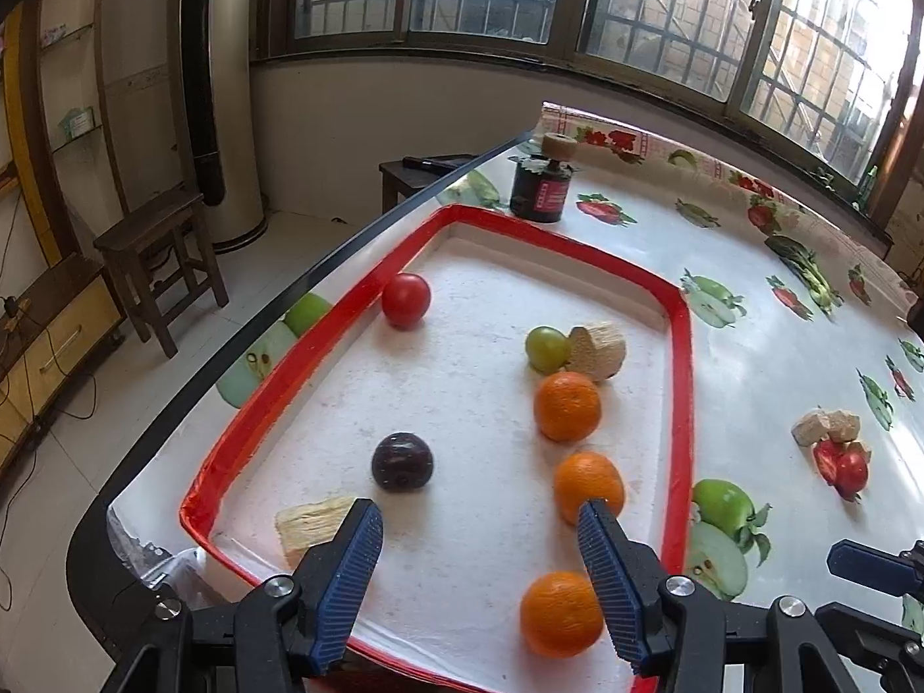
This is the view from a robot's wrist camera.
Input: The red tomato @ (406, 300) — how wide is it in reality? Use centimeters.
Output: 3.0
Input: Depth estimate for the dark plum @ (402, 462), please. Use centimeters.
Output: 16.9
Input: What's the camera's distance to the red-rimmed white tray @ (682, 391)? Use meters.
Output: 0.231
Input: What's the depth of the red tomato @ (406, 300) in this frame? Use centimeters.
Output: 23.4
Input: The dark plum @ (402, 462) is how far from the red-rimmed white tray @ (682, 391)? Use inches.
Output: 6.8
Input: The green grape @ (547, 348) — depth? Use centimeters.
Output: 22.8
